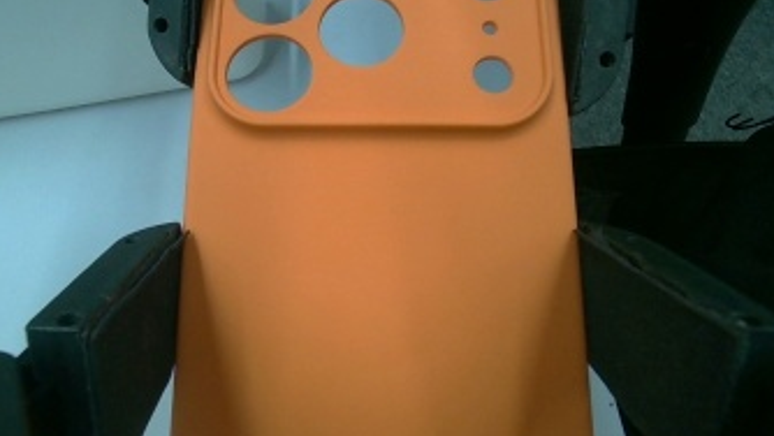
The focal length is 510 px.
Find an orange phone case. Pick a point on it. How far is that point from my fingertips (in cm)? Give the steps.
Where the fingertips would meet: at (365, 256), depth ≈ 11.4 cm
Orange phone case: at (381, 374), depth ≈ 8.4 cm
Forward = object depth - fingertip depth = 8.4 - 11.4 = -3.0 cm
Right of the fingertips ≈ 0.0 cm
Down from the fingertips ≈ 1.8 cm
Distance = √(forward² + right² + down²) = √((-3.0)² + 0.0² + 1.8²) = 3.5 cm
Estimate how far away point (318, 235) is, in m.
0.091
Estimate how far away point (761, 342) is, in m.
0.054
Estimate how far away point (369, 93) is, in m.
0.099
